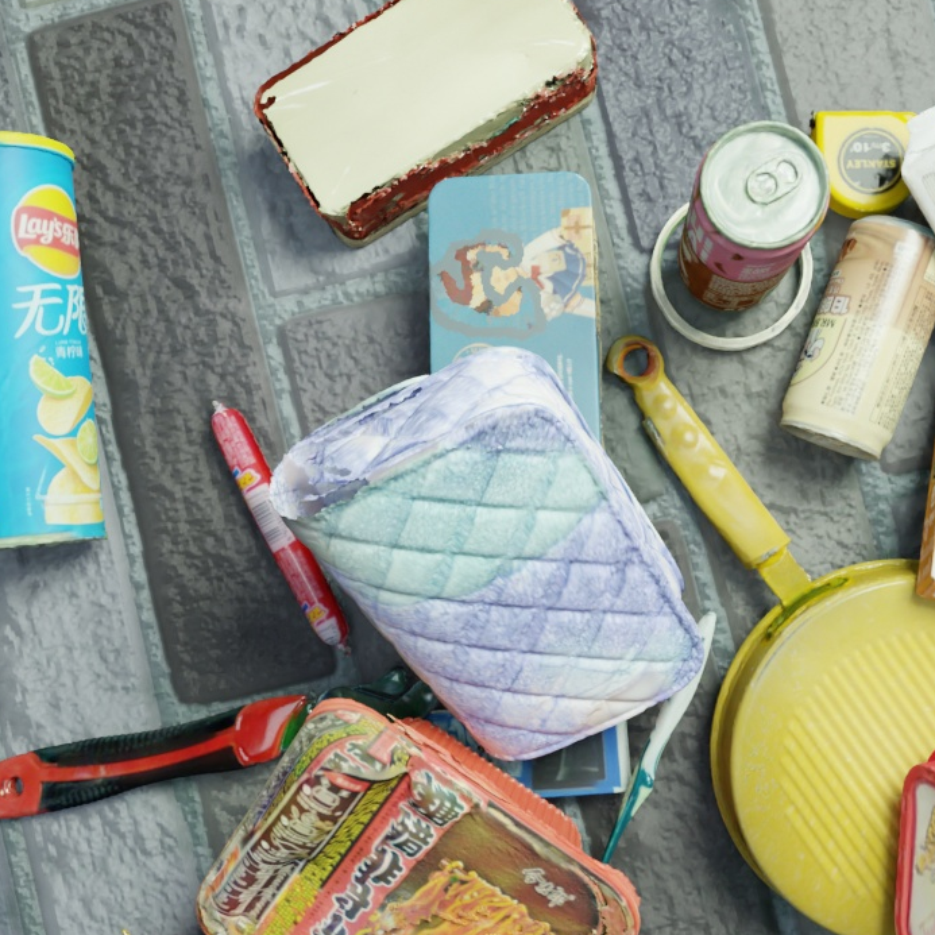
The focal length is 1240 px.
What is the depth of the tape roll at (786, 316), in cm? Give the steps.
Edges: (651, 251), (806, 302)
True size ≈ 8.8 cm
Apparent size = √((806 − 651)² + (302 − 251)²) = 163 px
Distance = focal length × true size ÷ apparent size = 1240 × 8.8 ÷ 163 = 66.9 cm
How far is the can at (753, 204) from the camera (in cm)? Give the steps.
Edges: (752, 122), (751, 307)
True size ≈ 8.8 cm
Apparent size = √((752 − 751)² + (307 − 122)²) = 185 px
Distance = focal length × true size ÷ apparent size = 1240 × 8.8 ÷ 185 = 59.0 cm
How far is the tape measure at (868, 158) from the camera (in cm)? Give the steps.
Edges: (860, 110), (860, 218)
True size ≈ 5.7 cm
Apparent size = 218 − 110 = 108 px
Distance = focal length × true size ÷ apparent size = 1240 × 5.7 ÷ 108 = 65.4 cm
